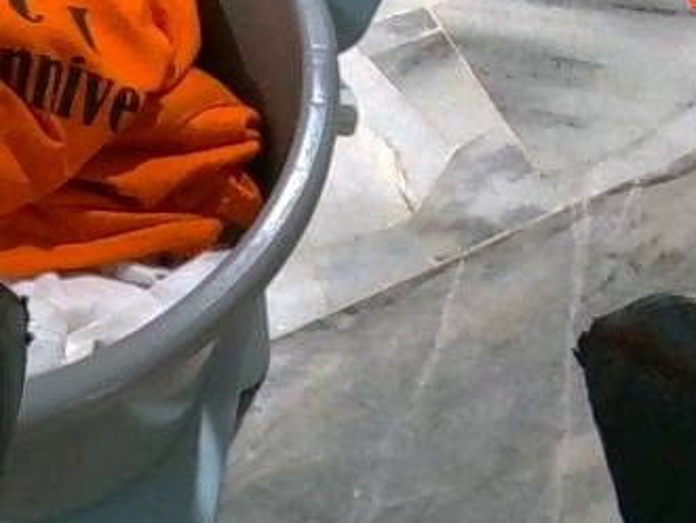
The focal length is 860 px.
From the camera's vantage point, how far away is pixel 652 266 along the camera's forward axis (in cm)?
103.1

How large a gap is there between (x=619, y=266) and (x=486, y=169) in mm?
188

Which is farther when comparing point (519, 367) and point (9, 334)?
point (519, 367)

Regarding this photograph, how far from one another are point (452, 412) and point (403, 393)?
5.4cm

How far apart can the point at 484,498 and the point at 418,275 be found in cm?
25.1

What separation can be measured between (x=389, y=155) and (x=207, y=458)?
1.814 ft

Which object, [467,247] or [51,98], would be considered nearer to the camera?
[51,98]

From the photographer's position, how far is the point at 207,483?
0.57 meters

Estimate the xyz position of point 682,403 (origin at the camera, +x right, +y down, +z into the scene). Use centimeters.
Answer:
(3.1, 1.4, 8.4)

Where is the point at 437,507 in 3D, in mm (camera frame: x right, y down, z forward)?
(88, 245, 852)

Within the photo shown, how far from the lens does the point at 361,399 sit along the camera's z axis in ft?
2.92

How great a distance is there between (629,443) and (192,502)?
502 mm

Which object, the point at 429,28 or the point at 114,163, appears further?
the point at 429,28

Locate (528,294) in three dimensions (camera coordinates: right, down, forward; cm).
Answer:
(19.9, 3.9, 98.5)

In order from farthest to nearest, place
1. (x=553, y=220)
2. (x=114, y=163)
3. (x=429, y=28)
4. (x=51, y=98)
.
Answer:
1. (x=429, y=28)
2. (x=553, y=220)
3. (x=114, y=163)
4. (x=51, y=98)

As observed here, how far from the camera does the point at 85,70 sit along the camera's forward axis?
309 millimetres

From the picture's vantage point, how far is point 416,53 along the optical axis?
111.6cm

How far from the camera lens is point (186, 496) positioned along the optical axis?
0.56 m

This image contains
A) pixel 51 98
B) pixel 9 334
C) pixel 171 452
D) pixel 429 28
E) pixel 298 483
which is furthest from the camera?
pixel 429 28

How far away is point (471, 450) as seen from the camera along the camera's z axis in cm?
88.7

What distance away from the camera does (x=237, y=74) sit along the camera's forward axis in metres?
0.41

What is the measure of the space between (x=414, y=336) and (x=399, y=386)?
6.2 centimetres

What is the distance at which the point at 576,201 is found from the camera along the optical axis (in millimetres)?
1054
